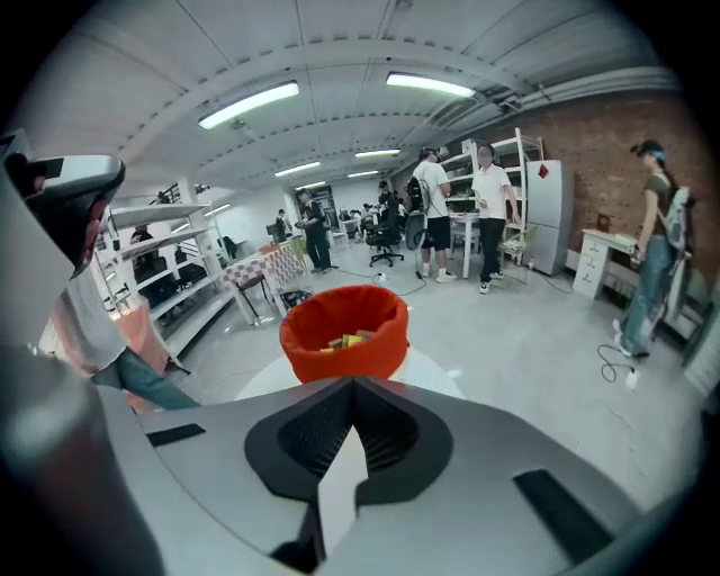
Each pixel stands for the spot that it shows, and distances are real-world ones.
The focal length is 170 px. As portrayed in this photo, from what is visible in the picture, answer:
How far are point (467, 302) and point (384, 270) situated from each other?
1.38 meters

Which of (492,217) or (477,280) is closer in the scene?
(492,217)

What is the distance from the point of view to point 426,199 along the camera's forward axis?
5.326 ft

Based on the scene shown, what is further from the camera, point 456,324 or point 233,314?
point 233,314

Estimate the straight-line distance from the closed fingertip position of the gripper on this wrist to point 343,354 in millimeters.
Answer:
66

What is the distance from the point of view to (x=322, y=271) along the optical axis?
3152mm

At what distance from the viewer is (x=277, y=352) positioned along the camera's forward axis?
1.40m

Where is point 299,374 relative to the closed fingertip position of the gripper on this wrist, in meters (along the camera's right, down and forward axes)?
(-0.067, 0.056, 0.096)

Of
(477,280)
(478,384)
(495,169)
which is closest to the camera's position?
(478,384)

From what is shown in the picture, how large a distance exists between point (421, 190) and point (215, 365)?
278.1cm

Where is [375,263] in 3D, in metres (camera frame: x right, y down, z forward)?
(0.329, -0.484, 3.008)

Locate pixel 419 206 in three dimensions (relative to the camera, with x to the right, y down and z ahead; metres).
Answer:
(0.692, -0.940, 1.713)

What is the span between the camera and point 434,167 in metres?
1.48

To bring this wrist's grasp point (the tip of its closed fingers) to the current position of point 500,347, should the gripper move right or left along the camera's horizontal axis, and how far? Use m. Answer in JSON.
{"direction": "right", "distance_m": 1.069}

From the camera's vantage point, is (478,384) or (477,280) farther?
(477,280)

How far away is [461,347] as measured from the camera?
3.623 feet

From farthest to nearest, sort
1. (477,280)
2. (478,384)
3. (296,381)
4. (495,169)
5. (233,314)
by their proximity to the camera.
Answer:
(233,314)
(477,280)
(495,169)
(478,384)
(296,381)

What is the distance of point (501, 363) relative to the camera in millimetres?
891

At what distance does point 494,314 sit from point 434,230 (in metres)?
1.06

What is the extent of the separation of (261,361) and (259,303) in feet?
4.50

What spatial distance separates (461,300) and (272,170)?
209.33 inches

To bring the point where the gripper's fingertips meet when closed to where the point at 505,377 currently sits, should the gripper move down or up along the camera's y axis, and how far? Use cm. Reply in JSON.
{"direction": "down", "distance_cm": 50.0}

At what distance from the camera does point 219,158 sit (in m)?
2.19

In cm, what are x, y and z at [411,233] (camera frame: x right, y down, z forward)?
(63.9, -67.5, 188.7)

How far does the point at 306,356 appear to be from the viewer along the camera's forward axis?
175 mm

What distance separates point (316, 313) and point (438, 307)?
5.050 feet

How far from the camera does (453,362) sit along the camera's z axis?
1.01 meters
